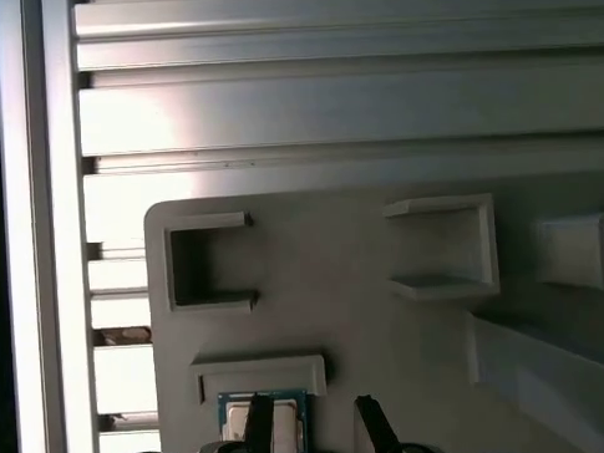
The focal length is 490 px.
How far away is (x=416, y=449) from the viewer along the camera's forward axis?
0.111 m

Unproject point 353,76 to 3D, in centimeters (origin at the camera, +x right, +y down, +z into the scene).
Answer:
(2.4, -7.0, 23.1)

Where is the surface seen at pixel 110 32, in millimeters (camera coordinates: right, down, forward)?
(-90, -91, 225)

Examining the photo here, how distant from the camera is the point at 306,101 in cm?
23.0

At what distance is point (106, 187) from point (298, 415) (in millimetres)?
134

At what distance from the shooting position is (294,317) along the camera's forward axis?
22.1cm

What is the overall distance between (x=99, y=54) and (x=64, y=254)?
0.311 feet

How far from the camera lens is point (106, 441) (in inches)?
8.79

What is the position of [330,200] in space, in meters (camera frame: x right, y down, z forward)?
(0.013, -0.011, 0.223)

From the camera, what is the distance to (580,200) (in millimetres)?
231

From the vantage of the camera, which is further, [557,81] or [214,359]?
[557,81]

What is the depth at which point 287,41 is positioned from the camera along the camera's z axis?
9.05 inches

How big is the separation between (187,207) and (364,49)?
11.0 cm

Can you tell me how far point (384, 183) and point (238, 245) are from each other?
7.3cm

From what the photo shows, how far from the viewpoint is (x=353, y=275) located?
0.731 feet

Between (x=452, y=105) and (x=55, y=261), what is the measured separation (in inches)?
7.86

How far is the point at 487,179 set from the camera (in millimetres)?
229

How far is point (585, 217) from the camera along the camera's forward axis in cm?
20.0

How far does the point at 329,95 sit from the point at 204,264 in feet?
0.318
